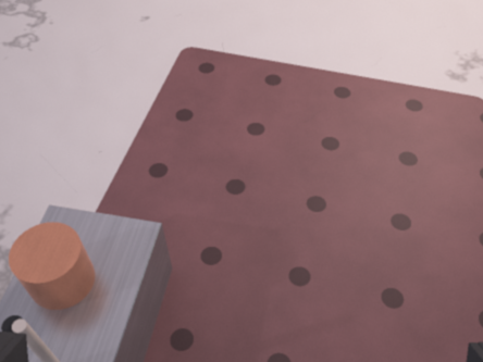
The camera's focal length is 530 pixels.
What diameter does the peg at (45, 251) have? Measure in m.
0.03

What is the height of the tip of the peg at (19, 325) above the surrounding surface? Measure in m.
0.05

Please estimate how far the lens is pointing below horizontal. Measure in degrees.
52

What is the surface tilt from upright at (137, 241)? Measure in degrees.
90

